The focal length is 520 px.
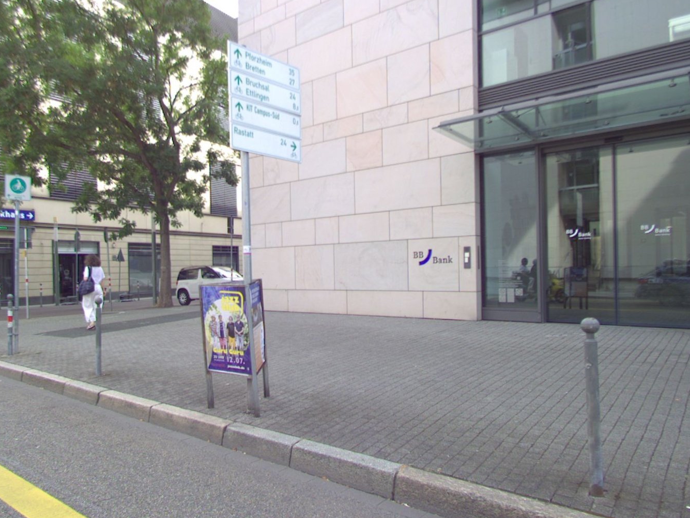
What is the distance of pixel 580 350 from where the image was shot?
759 cm

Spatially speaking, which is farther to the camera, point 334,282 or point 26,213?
point 26,213

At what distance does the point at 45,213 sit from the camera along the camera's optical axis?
26.3 meters

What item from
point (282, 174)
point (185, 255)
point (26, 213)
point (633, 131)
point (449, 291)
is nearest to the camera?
point (633, 131)

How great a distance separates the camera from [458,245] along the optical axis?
36.2 feet

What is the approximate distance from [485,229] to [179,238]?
2759 centimetres

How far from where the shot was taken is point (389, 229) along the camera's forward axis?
11.9 meters

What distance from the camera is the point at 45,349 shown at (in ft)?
28.8

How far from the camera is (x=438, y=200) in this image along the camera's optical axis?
37.1 feet

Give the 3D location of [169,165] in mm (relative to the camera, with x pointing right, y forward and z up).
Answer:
(-5969, 17029, 3095)

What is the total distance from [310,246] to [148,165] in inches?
335

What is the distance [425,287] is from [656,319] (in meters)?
4.05

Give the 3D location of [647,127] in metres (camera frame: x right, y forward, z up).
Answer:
(5.09, 9.54, 2.16)

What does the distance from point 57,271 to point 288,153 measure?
24.1 meters

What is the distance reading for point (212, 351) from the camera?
26.4ft

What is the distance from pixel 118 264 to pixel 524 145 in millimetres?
26296

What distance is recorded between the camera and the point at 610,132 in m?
9.77

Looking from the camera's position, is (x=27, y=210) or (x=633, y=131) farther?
(x=27, y=210)

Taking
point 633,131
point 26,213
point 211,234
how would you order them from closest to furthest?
point 633,131
point 26,213
point 211,234

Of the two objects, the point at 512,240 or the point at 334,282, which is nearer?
the point at 334,282

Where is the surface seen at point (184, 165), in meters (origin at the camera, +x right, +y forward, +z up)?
(-6.33, 19.81, 3.60)

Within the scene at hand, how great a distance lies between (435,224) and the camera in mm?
11315

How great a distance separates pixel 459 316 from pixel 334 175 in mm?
4464
